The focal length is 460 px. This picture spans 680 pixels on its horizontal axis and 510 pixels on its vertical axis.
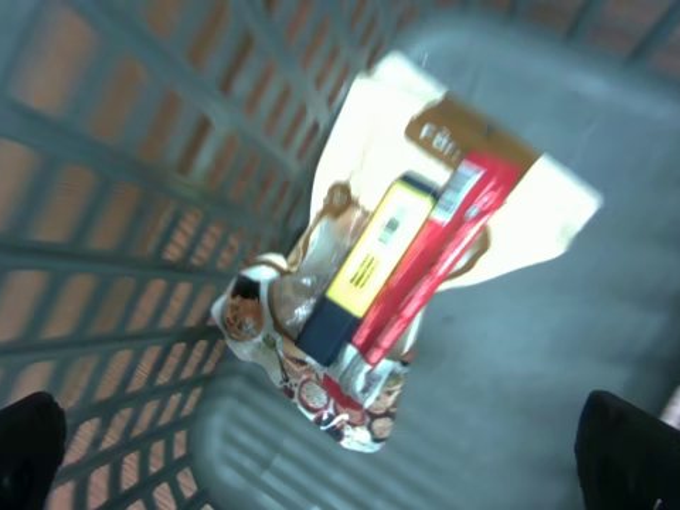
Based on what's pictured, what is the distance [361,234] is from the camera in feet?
0.85

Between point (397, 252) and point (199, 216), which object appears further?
point (397, 252)

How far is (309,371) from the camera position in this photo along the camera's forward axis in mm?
275

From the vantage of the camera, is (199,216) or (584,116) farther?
(584,116)

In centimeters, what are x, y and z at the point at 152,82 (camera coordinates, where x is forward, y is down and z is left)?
(14.2, -5.5, 6.0)

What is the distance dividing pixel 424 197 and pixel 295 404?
0.16 meters

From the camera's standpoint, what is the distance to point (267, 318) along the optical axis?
27.7 cm

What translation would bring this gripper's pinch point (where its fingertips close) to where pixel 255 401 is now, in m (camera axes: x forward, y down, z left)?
(0.215, 0.066, 0.050)

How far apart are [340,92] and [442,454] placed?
22.9cm

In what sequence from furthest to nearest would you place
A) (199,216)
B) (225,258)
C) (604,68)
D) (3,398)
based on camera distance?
(604,68) → (225,258) → (199,216) → (3,398)

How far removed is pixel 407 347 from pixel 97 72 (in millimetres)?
209

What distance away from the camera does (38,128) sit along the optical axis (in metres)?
0.12

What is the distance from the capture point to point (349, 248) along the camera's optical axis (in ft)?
0.87

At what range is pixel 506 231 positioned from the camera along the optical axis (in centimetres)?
26.9

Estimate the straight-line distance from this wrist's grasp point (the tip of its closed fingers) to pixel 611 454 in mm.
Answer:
54

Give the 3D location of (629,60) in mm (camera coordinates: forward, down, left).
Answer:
(267, -109, -161)

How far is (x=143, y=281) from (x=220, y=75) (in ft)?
0.29

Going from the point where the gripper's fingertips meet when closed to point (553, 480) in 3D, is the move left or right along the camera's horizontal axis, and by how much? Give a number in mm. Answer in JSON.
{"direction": "right", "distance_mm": 49}

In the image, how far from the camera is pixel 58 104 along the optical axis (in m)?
0.12

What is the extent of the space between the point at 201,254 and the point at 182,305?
0.097 feet

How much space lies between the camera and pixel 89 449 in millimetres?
213

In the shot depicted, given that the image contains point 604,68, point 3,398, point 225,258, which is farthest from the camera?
point 604,68

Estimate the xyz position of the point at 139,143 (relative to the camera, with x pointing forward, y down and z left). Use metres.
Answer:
(0.150, -0.037, 0.068)

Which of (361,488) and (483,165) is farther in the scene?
(361,488)

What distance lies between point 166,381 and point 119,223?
0.13 m

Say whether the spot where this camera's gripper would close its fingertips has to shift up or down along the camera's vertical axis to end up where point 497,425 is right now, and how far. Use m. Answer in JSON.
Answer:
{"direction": "down", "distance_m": 0.070}

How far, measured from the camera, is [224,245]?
237 mm
